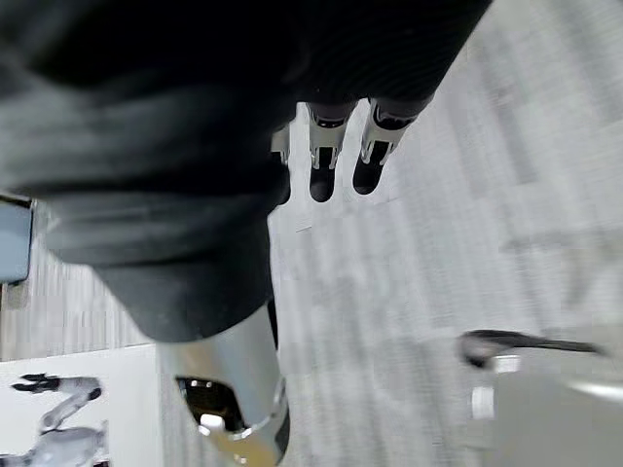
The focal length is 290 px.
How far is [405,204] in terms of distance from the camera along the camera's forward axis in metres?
0.654

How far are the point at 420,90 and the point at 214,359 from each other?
0.092 m

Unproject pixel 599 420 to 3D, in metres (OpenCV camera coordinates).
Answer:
(0.145, 0.087, 0.139)

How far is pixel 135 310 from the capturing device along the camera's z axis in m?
0.067

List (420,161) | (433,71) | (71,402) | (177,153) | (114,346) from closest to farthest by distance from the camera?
(177,153), (433,71), (420,161), (71,402), (114,346)

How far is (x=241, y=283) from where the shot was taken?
0.232 ft

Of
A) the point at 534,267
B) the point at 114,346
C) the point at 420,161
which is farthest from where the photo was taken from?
the point at 114,346

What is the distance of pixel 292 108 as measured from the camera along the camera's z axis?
0.208ft

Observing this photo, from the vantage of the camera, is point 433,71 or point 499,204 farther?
point 499,204

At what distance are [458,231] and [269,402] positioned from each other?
23.52 inches

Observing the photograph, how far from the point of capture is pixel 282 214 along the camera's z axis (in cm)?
83.9

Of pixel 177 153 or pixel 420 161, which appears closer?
pixel 177 153

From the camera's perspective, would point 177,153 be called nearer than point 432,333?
Yes

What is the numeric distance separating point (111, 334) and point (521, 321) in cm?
141.9

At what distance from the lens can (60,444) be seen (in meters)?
0.783

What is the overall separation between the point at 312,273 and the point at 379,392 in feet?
1.010

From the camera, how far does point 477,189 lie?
57.2 cm

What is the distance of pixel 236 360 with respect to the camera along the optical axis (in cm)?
7.6

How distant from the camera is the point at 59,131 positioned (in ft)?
0.159

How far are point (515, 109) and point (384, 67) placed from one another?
643 mm

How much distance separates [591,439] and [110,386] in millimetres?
1128

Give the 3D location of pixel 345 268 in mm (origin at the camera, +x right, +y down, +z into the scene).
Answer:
(102, 59, 719)

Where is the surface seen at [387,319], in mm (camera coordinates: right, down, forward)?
(185, 166, 644)
